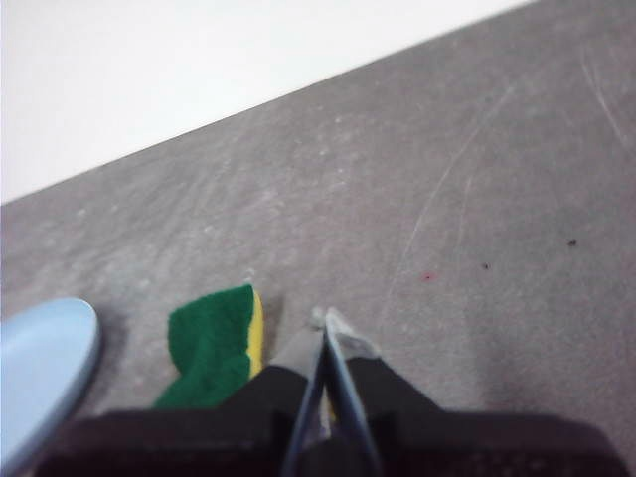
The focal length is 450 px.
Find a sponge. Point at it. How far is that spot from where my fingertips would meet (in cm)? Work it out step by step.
Where the fingertips would meet: pixel (325, 323), depth ≈ 13.4 cm
Sponge: pixel (215, 332), depth ≈ 29.7 cm
Forward = object depth − fingertip depth = 29.7 − 13.4 = 16.3 cm
Right of the fingertips ≈ -7.3 cm
Down from the fingertips ≈ 3.7 cm
Distance = √(forward² + right² + down²) = √(16.3² + (-7.3)² + 3.7²) = 18.2 cm
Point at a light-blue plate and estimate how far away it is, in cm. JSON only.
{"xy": [52, 338], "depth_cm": 41.7}
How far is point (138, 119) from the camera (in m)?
0.808
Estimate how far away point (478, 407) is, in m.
0.223
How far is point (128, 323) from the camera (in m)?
0.404
